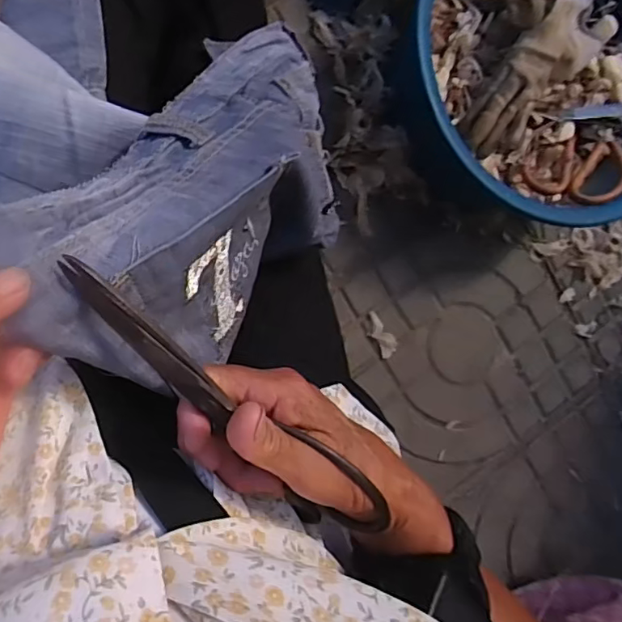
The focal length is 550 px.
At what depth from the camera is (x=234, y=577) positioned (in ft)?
0.721

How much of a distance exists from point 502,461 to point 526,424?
53 millimetres

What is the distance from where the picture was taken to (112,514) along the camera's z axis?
0.818 ft

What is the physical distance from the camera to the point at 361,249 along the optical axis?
667 mm

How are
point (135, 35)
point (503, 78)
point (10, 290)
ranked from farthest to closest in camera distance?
point (503, 78) > point (135, 35) > point (10, 290)

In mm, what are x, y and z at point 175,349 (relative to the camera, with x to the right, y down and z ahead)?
(-64, 18, 242)

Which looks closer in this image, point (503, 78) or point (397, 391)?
point (503, 78)

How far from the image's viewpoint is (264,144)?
30.5 cm

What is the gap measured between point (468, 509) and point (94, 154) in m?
0.587

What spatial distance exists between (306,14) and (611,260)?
0.470 metres

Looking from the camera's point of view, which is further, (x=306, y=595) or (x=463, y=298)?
(x=463, y=298)

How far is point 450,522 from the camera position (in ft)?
0.999

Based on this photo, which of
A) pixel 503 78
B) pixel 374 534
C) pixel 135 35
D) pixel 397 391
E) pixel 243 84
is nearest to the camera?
pixel 374 534

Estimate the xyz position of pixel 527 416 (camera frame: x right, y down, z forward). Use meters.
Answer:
(0.247, 0.129, 0.716)

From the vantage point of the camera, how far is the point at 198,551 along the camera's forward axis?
0.734 feet

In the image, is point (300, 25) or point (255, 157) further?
point (300, 25)

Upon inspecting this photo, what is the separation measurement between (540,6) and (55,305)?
1.797ft

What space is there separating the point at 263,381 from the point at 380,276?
426 mm

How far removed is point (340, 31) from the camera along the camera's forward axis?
2.125 ft

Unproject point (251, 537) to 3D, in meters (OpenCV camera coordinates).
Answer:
(-0.031, 0.112, 0.263)

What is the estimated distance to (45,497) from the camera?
0.250m

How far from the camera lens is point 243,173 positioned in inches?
11.24

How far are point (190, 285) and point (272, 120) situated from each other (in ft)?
0.360
